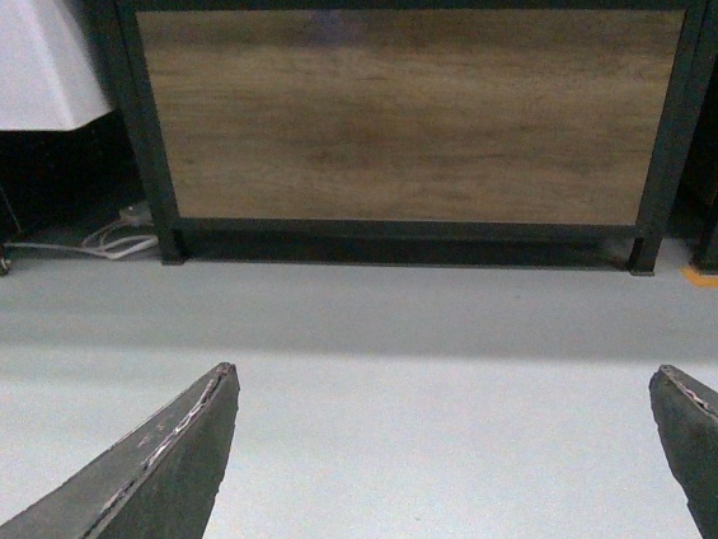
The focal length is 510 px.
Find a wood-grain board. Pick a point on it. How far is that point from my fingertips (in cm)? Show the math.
Where the fingertips would meet: pixel (439, 383), depth ≈ 10.0 cm
Wood-grain board: pixel (496, 116), depth ≈ 93.4 cm
Ahead = object depth − fingertip depth = 93.4 − 10.0 = 83.4 cm
Right of the fingertips ≈ 17.1 cm
Down from the fingertips ≈ -30.5 cm
Total distance = √(ahead² + right² + down²) = √(83.4² + 17.1² + (-30.5)²) = 90.4 cm
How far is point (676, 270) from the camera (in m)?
1.11
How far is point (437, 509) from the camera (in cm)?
63.5
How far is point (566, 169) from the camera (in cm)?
98.1
